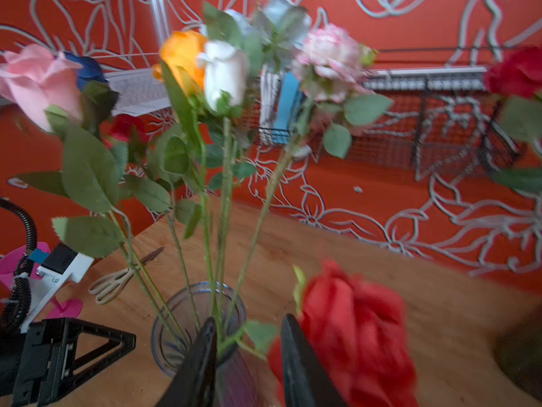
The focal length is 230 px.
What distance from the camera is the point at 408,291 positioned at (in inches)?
21.16

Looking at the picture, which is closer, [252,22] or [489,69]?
[252,22]

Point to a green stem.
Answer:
(251,350)

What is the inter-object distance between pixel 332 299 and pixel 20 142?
0.702 m

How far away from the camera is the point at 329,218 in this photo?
71.8 cm

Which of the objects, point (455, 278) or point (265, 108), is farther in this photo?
point (455, 278)

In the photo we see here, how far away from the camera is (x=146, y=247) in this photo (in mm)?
658

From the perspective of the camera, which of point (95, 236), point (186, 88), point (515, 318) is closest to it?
point (95, 236)

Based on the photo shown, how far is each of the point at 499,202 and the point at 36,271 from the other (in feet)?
2.572

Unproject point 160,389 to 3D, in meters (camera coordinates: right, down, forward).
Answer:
(-0.190, 0.296, 0.381)

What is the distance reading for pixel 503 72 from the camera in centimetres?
25.9

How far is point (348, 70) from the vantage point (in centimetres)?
24.7

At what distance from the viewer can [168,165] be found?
7.36 inches

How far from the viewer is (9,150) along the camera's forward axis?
0.442 meters

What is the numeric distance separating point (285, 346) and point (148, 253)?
0.667 meters

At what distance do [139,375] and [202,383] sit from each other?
463mm

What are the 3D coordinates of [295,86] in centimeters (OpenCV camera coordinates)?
(5.2, -23.9, 49.6)

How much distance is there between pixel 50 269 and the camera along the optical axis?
0.802 feet
